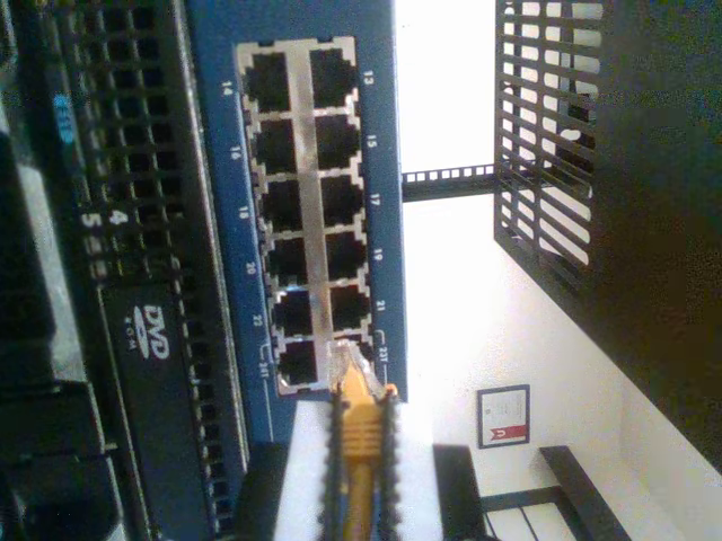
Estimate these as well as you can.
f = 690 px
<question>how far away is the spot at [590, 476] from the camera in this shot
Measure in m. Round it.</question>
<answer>The spot at [590, 476] sits about 4.34 meters away.</answer>
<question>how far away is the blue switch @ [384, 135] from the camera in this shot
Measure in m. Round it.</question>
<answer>The blue switch @ [384, 135] sits about 0.16 meters away.</answer>
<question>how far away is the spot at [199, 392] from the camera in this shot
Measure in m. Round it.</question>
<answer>The spot at [199, 392] sits about 0.16 meters away.</answer>
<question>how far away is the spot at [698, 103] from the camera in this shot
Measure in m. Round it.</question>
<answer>The spot at [698, 103] sits about 0.30 meters away.</answer>
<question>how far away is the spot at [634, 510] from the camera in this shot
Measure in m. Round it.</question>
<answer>The spot at [634, 510] sits about 4.06 meters away.</answer>
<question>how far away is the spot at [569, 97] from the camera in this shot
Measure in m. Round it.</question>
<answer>The spot at [569, 97] sits about 0.42 meters away.</answer>
